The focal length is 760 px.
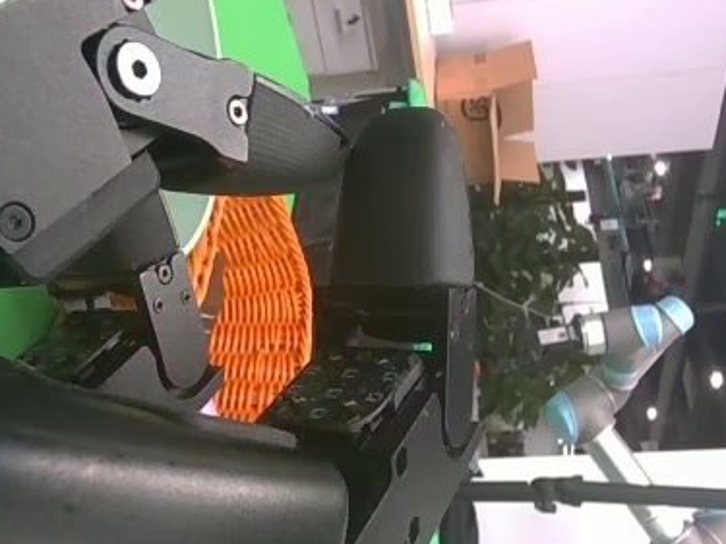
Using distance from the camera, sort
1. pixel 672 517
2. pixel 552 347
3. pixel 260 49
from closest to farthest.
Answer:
pixel 260 49 → pixel 552 347 → pixel 672 517

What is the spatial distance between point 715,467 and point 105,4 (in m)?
2.148

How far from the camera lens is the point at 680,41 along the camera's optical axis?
250.2cm

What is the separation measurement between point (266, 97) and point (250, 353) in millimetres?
395

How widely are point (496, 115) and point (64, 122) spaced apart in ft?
7.984

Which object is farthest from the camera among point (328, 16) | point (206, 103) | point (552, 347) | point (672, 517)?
point (328, 16)

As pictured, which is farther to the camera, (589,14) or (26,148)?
(589,14)

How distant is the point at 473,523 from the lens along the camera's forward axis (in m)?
1.386

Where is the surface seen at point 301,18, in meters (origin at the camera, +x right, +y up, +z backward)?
(-0.188, 0.765, -2.292)

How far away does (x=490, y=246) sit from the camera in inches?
181.11

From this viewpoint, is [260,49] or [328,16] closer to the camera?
[260,49]

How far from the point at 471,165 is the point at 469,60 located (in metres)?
0.340

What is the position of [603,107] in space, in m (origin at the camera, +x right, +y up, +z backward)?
(0.848, 0.581, -2.677)

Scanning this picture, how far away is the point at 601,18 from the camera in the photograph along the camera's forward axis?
2.427 m

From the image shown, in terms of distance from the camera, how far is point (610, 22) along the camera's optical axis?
2.440m

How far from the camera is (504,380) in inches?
166.66

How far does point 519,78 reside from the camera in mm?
2357

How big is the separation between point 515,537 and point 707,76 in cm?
172.1

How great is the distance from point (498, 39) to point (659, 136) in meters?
0.763

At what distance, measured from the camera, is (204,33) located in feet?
1.155

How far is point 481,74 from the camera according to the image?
2385mm

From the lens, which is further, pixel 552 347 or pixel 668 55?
pixel 668 55

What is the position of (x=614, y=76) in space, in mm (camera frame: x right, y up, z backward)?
(858, 666, -2584)
